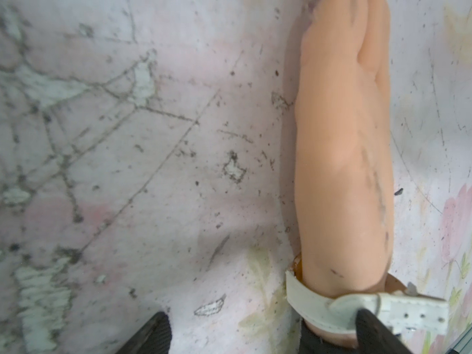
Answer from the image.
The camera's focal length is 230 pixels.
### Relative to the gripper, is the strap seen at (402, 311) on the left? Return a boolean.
false

